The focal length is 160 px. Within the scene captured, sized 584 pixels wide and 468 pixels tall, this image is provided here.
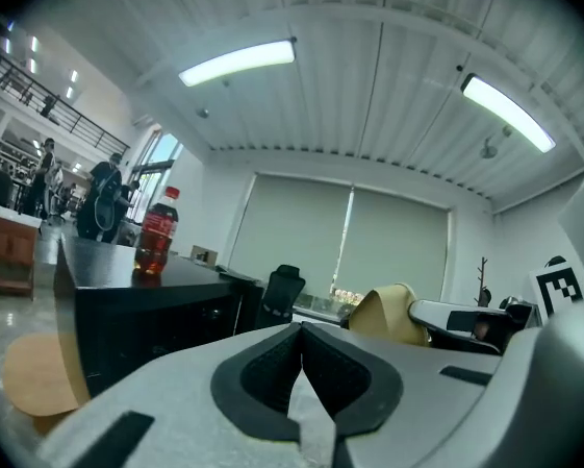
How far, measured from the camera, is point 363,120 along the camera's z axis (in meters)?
1.566

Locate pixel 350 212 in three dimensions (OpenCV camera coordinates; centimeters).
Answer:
(89.6, -34.4, 233.9)

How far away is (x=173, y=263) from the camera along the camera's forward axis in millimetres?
366

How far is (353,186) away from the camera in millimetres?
2414

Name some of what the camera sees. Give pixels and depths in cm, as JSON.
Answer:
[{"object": "red bottle", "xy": [153, 234], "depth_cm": 21.6}]

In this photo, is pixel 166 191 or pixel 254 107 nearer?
pixel 166 191

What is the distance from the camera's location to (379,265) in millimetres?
2087

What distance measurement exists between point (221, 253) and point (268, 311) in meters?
1.180

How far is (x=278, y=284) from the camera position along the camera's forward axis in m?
2.018

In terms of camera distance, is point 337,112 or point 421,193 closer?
point 337,112

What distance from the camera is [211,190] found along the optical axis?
2.730m

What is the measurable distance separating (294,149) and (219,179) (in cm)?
147.0

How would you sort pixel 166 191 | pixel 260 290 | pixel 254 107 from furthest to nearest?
pixel 254 107
pixel 260 290
pixel 166 191

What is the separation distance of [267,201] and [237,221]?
0.592 m

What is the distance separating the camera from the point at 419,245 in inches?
79.92

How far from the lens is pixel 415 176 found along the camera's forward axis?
1.998 m

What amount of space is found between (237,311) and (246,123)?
2548 millimetres

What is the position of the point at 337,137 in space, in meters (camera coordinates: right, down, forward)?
(0.622, -1.344, 1.958)
